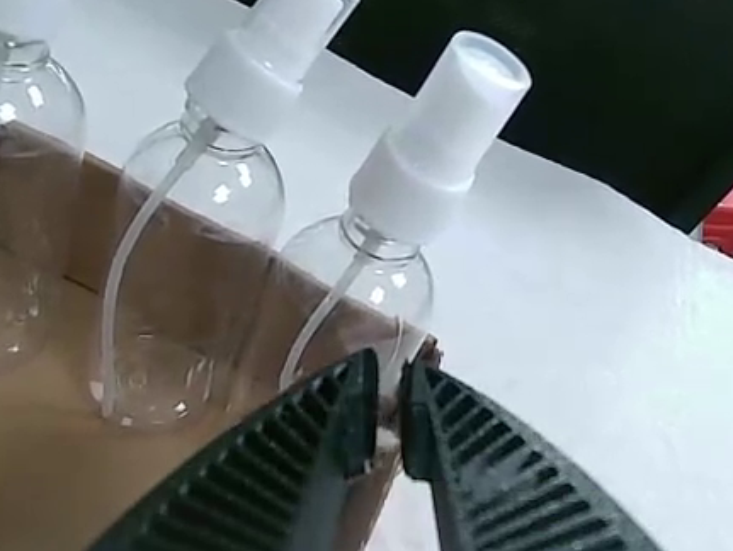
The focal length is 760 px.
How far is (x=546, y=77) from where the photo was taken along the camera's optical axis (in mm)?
569

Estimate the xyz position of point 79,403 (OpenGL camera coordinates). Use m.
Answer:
(-0.096, -0.043, -0.267)

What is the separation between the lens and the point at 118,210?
0.704 feet

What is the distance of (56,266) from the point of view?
10.00 inches

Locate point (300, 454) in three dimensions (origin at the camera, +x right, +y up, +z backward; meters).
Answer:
(-0.010, -0.026, -0.114)

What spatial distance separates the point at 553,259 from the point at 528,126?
230 millimetres

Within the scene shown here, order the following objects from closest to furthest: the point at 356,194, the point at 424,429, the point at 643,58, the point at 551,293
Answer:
the point at 424,429 < the point at 356,194 < the point at 551,293 < the point at 643,58

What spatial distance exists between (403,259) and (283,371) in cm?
5.5

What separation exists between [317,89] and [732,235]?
1.026m

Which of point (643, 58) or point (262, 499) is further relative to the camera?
point (643, 58)

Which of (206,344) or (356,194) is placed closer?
(356,194)

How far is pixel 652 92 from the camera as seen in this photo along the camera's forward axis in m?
0.542

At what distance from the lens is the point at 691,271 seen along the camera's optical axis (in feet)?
1.449

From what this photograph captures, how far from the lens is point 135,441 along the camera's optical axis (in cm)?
26.5

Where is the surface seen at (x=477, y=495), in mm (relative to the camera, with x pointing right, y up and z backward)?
(14, -29, -100)

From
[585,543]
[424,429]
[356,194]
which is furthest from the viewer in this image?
[356,194]

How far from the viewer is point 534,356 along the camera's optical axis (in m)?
0.340

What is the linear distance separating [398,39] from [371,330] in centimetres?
45.2

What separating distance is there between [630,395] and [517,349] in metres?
0.057

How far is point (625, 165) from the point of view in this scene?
59.3cm

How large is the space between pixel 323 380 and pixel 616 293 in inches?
11.71

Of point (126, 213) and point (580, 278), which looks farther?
point (580, 278)

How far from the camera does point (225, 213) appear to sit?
0.209 meters
